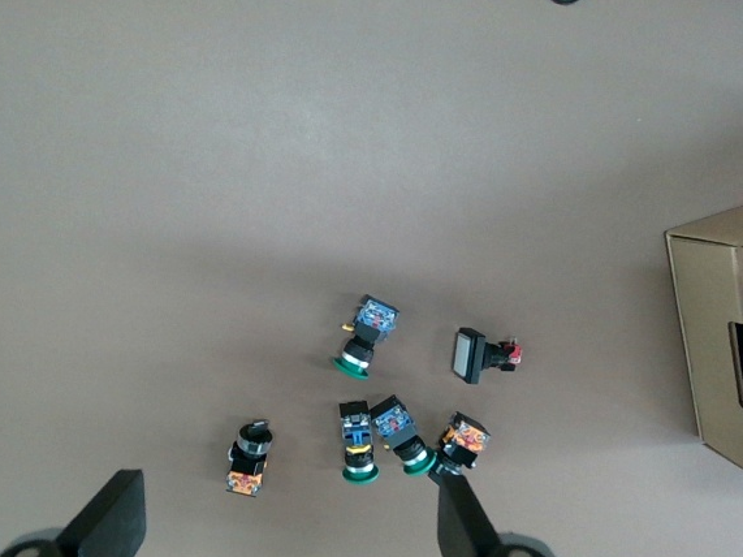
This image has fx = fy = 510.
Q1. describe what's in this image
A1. Six small electronic parts, mostly black with colored ends, lie scattered on a plain grey surface, with a brown box at the right edge and dark gripper fingers at the bottom.

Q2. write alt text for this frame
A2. Wrist camera view of small push-button-style components scattered on a grey surface next to a box.

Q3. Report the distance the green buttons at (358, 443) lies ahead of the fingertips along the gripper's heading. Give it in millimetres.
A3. Roughly 325 mm.

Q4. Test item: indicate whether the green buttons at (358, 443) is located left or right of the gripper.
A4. It's right for the green buttons at (358, 443).

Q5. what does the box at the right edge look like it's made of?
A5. It looks like brown cardboard.

